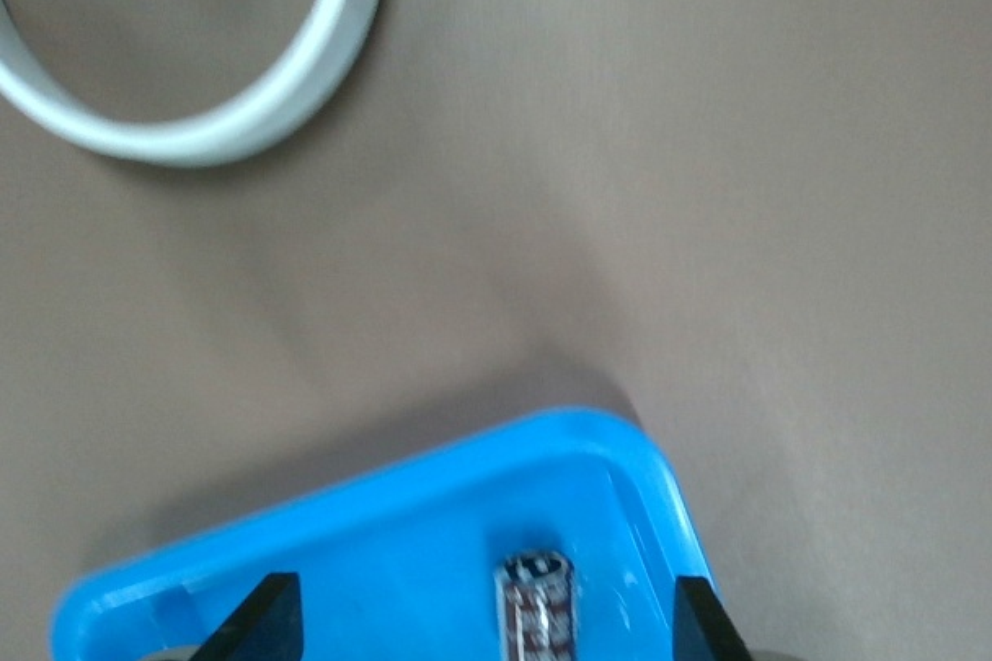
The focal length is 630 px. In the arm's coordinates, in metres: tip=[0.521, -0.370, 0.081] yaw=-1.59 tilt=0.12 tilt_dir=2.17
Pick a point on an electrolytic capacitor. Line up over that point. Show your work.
Electrolytic capacitor: pixel (534, 580)
Spot straight below the gripper: (523, 492)
Gap right in the picture ~ 0.006 m
Gap up in the picture ~ -0.025 m
Picture right, in the arm's axes = (cos(yaw), sin(yaw)) = (cos(-1.59), sin(-1.59)) = (-0.019, -1.000)
Picture up, in the arm's axes = (-sin(yaw), cos(yaw)) = (1.000, -0.019)
Move = gap right * picture right + gap up * picture up = 0.006 * (-0.019, -1.000) + (-0.025) * (1.000, -0.019) = (-0.025, -0.006) m
New position = tip + move = (0.521, -0.370) + (-0.025, -0.006) = (0.496, -0.376) m
Length of the move = sqrt((-0.025)**2 + (-0.006)**2) = 0.026 m
Lined up before moving (within 0.02 m)? 0.026 >= 0.02, so no
